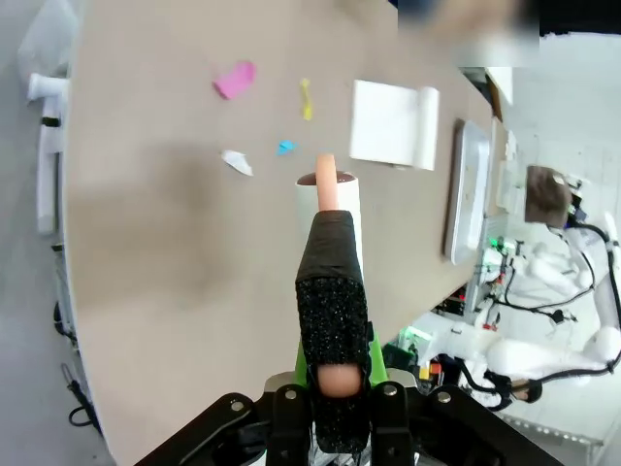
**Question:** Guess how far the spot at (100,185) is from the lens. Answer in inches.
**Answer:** 8.7

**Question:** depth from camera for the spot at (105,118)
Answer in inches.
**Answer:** 8.4

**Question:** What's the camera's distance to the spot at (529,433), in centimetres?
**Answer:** 318.1

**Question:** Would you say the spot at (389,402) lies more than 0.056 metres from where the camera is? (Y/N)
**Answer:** Y

